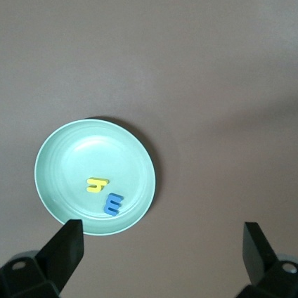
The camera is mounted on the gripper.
**how far is the green plate located at [56, 161] away from the gripper tips
[centimetres] No need to be exact.**
35

